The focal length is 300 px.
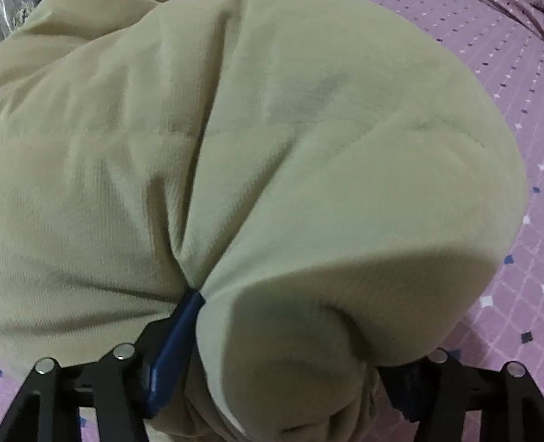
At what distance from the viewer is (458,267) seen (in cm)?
6.0

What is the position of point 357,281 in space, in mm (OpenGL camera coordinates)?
(19, -13, -63)

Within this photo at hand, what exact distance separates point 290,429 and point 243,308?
40 mm

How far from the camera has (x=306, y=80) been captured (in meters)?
0.079

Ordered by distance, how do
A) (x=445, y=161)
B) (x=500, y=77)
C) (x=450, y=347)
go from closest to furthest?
(x=445, y=161) < (x=450, y=347) < (x=500, y=77)

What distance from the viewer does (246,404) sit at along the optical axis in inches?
2.65

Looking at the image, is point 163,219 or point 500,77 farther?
point 500,77

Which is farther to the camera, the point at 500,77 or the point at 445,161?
the point at 500,77

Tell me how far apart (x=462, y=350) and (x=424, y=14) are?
49.4cm

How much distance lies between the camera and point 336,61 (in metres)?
0.076

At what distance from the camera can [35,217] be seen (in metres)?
0.084

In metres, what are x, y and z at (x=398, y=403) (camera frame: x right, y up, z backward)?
(0.035, -0.051, -0.065)

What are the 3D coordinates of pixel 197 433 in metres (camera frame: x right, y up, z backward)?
(-0.028, -0.079, -0.087)

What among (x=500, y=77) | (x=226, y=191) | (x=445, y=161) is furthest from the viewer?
(x=500, y=77)

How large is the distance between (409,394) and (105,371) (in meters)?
0.081

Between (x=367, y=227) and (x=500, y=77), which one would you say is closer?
(x=367, y=227)

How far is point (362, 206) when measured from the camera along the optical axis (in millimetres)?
66

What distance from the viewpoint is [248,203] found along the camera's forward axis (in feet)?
0.272

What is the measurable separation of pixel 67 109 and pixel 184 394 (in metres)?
0.112

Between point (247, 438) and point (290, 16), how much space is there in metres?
0.142

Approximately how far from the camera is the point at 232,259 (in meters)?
0.082

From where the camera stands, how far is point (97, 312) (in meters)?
0.089
